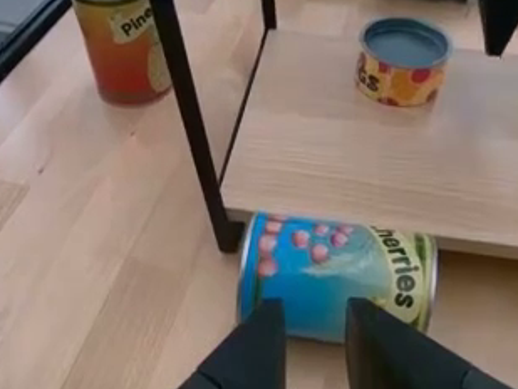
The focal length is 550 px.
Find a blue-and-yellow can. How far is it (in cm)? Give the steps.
Pixel: (341, 277)
Edges: (240, 268), (434, 296)
Apparent size = sqrt((434 - 240)**2 + (296 - 268)**2) = 196 px
Real size ~ 9.9 cm
Distance from the camera = focal length * real size / apparent size = 550 * 9.9 / 196 = 27.8 cm
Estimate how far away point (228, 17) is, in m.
0.543
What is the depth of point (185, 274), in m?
0.352
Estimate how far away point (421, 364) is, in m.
0.075
